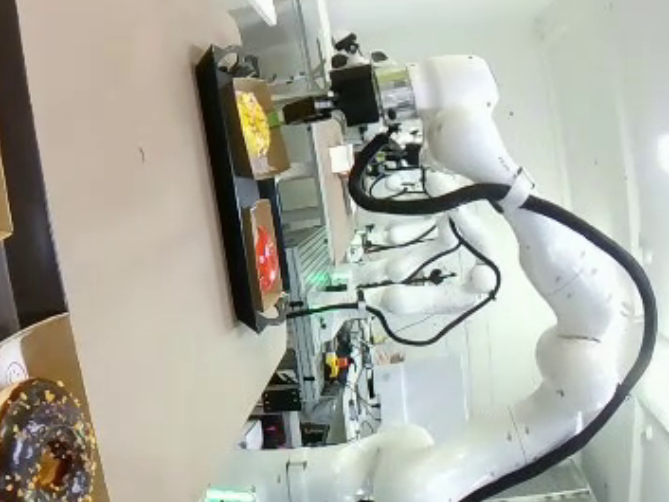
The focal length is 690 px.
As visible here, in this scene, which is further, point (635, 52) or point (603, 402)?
point (635, 52)

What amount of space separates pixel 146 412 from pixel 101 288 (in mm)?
119

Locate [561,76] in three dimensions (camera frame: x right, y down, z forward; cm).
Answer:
(158.6, -121.9, 450.8)

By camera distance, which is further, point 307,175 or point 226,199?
point 307,175

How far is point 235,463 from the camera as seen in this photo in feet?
3.630

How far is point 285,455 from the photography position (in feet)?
3.632

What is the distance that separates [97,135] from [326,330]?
228.4 centimetres

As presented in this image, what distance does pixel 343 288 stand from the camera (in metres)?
2.884

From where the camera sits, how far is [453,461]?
40.41 inches

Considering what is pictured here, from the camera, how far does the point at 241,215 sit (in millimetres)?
867

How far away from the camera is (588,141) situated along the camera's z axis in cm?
424.4

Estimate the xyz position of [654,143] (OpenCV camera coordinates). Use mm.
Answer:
(1699, -601, 3357)

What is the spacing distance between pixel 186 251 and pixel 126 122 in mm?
171

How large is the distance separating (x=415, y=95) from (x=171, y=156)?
418mm

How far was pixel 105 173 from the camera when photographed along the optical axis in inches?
20.97

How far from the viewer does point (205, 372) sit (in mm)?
722

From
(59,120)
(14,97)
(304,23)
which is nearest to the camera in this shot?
(14,97)

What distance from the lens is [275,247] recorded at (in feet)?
3.378

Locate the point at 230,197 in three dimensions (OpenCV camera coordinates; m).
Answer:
(-0.131, -0.068, 0.865)

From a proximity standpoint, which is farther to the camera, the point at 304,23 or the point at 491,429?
the point at 304,23

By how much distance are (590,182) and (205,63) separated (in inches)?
153.84

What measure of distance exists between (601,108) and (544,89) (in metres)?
0.837

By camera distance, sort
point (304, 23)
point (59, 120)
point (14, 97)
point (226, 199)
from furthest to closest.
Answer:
point (304, 23) → point (226, 199) → point (59, 120) → point (14, 97)
